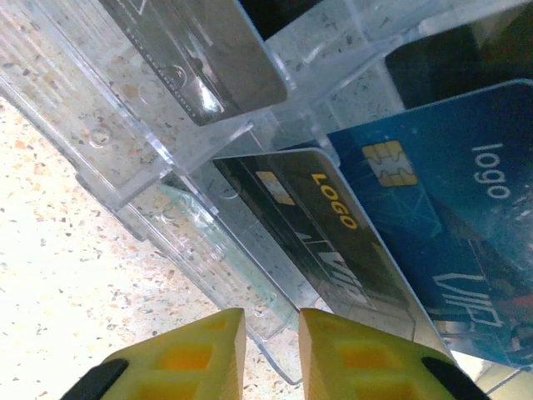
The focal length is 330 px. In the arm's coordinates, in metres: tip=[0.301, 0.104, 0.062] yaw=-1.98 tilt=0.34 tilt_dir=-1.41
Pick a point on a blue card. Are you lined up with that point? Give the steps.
Blue card: pixel (441, 208)
Spot straight below the gripper: (237, 252)
Gap right in the image ≈ 0.028 m
Gap up in the image ≈ 0.038 m
Image right, in the arm's axes = (cos(yaw), sin(yaw)) = (cos(-1.98), sin(-1.98)) = (-0.398, -0.917)
Image up, in the arm's axes = (-sin(yaw), cos(yaw)) = (0.917, -0.398)
Move = gap right × image right + gap up × image up = 0.028 × (-0.398, -0.917) + 0.038 × (0.917, -0.398) = (0.024, -0.041) m
Goal = tip + move = (0.301, 0.104) + (0.024, -0.041) = (0.325, 0.063) m
Distance to move = √(0.024² + (-0.041)²) = 0.048 m
Lined up (within 0.02 m)? 0.048 ≥ 0.02, so no
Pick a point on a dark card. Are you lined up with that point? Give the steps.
Dark card: pixel (325, 242)
Spot straight below the gripper: (237, 252)
Gap right in the image ≈ 0.013 m
Gap up in the image ≈ 0.025 m
Image right, in the arm's axes = (cos(yaw), sin(yaw)) = (cos(-1.98), sin(-1.98)) = (-0.398, -0.917)
Image up, in the arm's axes = (-sin(yaw), cos(yaw)) = (0.917, -0.398)
Move = gap right × image right + gap up × image up = 0.013 × (-0.398, -0.917) + 0.025 × (0.917, -0.398) = (0.018, -0.022) m
Goal = tip + move = (0.301, 0.104) + (0.018, -0.022) = (0.319, 0.082) m
Distance to move = √(0.018² + (-0.022)²) = 0.028 m
Lined up (within 0.02 m)? 0.028 ≥ 0.02, so no
